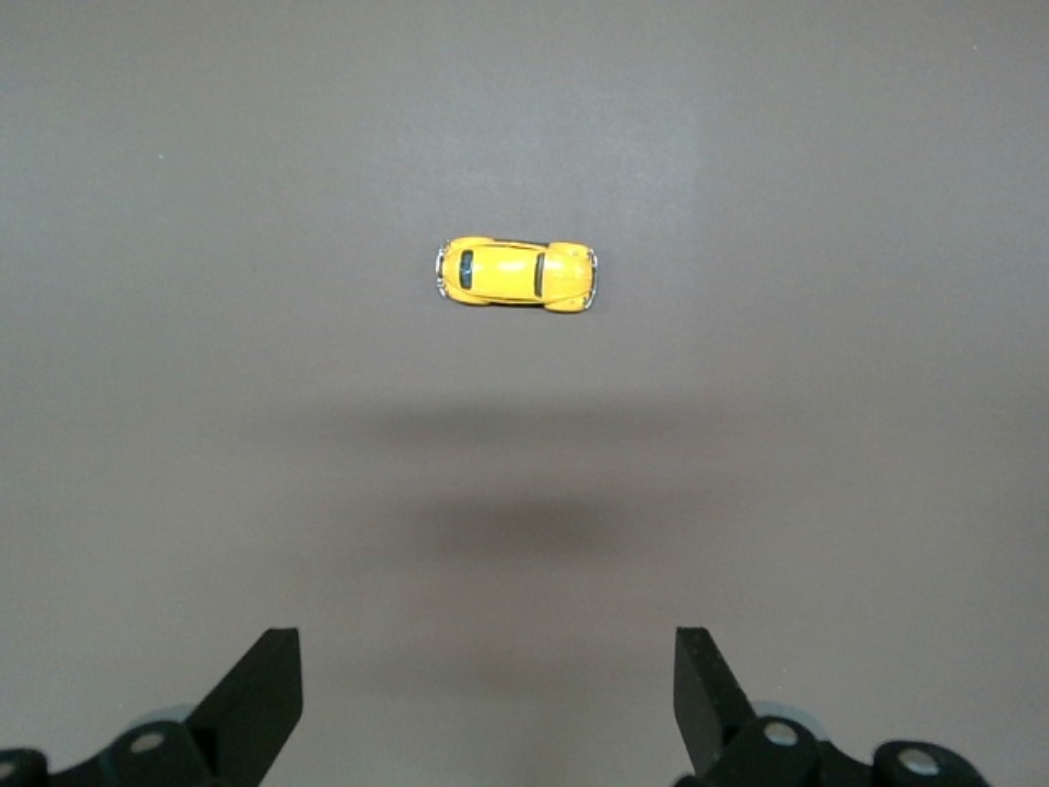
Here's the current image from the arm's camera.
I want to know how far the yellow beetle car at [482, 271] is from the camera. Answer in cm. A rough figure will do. 43cm.
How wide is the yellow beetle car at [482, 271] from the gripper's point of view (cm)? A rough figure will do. 4cm.
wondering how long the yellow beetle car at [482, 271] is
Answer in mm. 113mm.
